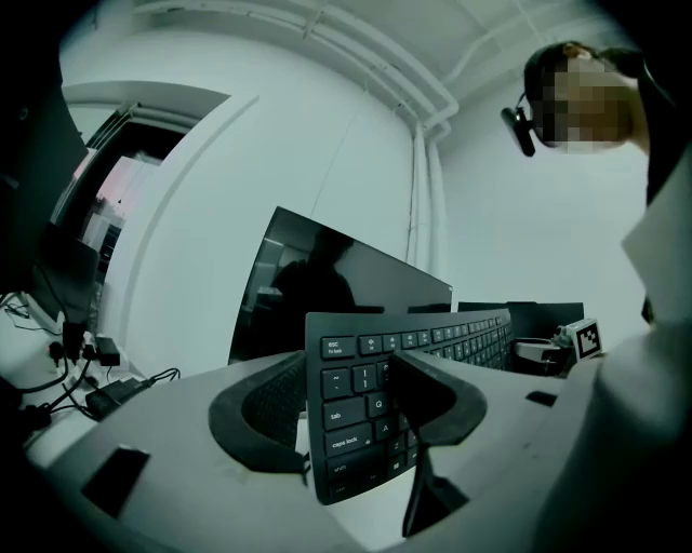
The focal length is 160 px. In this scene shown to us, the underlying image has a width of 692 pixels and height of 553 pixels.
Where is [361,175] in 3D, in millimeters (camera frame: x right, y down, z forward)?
(59, -490, 731)

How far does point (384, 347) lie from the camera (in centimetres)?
9.7

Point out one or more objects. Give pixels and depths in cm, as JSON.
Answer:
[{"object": "keyboard", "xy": [361, 378], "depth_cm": 8.6}]

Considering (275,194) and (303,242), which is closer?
(303,242)

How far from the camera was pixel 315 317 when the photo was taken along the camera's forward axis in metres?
0.094

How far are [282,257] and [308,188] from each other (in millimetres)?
418

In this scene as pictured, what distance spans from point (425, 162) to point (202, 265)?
138.2 centimetres

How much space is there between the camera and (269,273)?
0.885 ft

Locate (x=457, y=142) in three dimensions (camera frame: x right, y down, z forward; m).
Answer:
(1.096, -1.351, 1.200)

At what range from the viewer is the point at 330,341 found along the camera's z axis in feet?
0.293

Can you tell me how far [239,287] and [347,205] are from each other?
20.25 inches

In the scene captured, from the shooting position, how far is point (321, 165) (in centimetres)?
61.6

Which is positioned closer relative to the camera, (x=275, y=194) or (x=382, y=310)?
(x=382, y=310)

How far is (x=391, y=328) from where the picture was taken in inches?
4.06

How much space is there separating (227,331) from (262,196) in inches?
17.18

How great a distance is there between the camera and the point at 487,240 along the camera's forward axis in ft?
2.701

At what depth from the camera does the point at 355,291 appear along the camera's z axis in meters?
0.349

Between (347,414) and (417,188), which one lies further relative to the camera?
(417,188)
